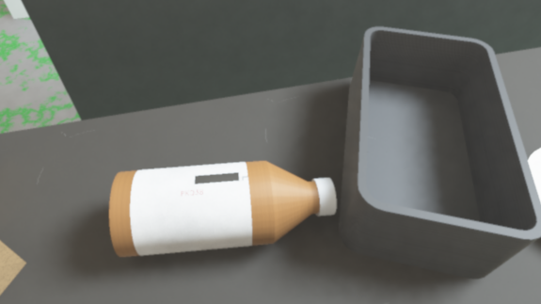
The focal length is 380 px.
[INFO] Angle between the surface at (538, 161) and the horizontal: 0 degrees
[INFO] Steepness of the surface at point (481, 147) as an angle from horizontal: 90 degrees
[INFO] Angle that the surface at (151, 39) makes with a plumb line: 0 degrees
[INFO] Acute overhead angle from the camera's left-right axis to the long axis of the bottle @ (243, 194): 8 degrees
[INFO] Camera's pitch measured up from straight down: 36 degrees
